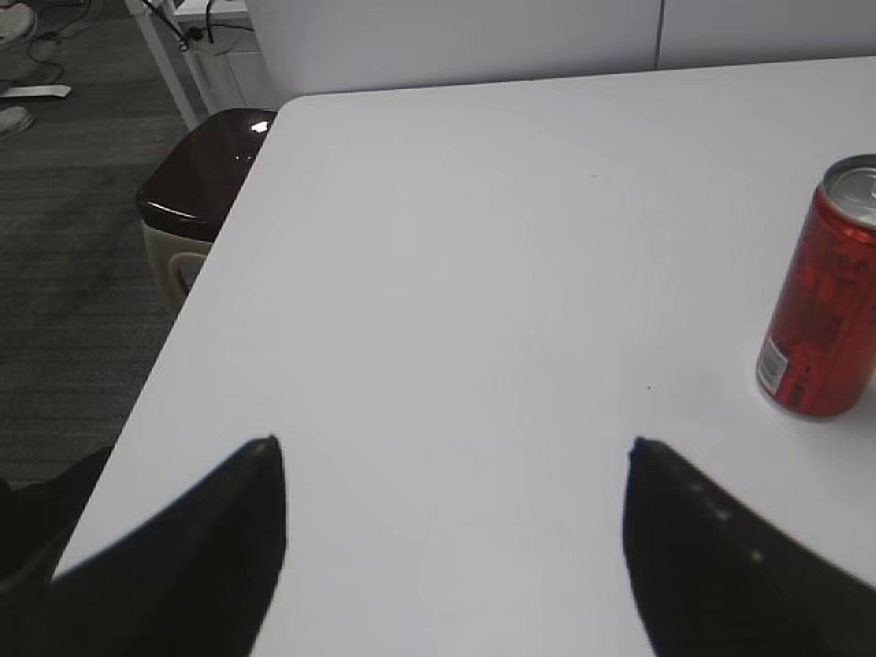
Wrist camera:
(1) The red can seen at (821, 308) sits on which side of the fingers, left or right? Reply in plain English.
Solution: Going by the photo, right.
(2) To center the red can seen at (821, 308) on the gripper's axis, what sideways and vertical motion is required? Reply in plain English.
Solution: Go 7.0in to the right and 1.6in down.
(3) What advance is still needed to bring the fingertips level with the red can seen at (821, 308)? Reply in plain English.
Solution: The red can seen at (821, 308) is 8.0in ahead.
